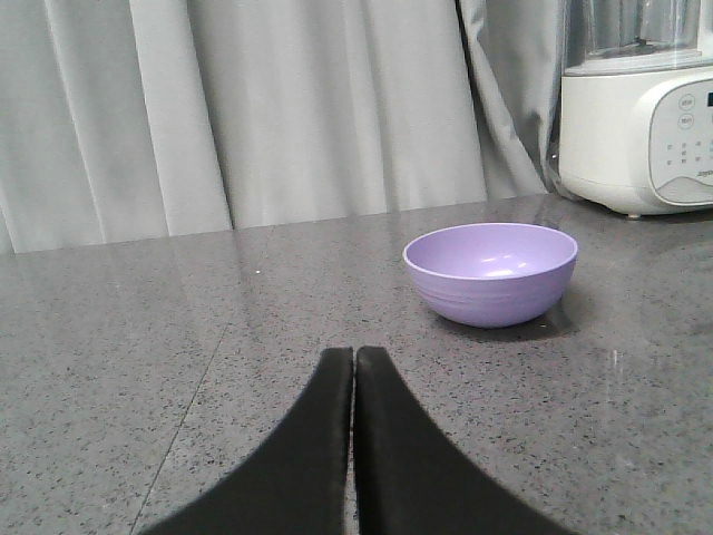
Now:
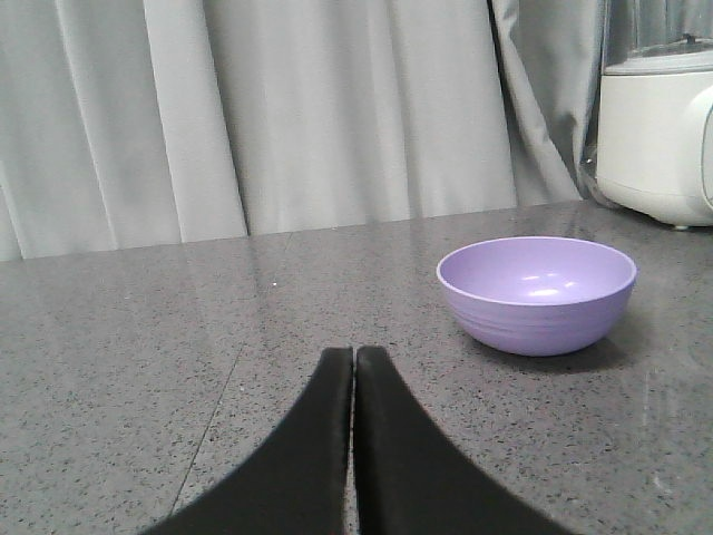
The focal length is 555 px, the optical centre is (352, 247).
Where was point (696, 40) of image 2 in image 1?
[647, 43]
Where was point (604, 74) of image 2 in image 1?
[564, 75]
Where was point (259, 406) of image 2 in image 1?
[242, 375]
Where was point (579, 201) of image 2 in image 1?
[545, 194]
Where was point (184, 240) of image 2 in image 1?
[171, 233]
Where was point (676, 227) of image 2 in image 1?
[630, 216]
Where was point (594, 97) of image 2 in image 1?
[557, 97]
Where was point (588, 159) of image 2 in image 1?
[553, 155]
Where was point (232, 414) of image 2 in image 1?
[217, 382]
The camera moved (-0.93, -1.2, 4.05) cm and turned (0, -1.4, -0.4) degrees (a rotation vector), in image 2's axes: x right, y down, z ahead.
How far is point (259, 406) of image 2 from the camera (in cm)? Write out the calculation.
In image 1: (242, 375)
Lens distortion: small
Without the rotation = (242, 375) rotated by (0, 1.4, 0.4) degrees = (255, 374)
Shift in y = 374 - 406 = -32 px
Pixels from centre = 374 - 247 = 127 px
Depth = (focal length × move down - pixels from centre × move ahead) / shift = (555 × (-1.2) - 127 × 4.05) / (-32) = (-666 - 514.35) / (-32) = -1180.35 / (-32) = 36.9 cm
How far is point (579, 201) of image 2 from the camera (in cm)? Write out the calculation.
In image 1: (545, 194)
Lens distortion: small
Without the rotation = (545, 194) rotated by (0, 1.4, 0.4) degrees = (561, 195)
Shift in x = 561 - 579 = -18 px
Pixels from centre = 561 - 352 = 209 px
Depth = (focal length × move right - pixels from centre × move ahead) / shift = (555 × (-0.93) - 209 × 4.05) / (-18) = (-516.15 - 846.45) / (-18) = -1362.6 / (-18) = 75.7 cm
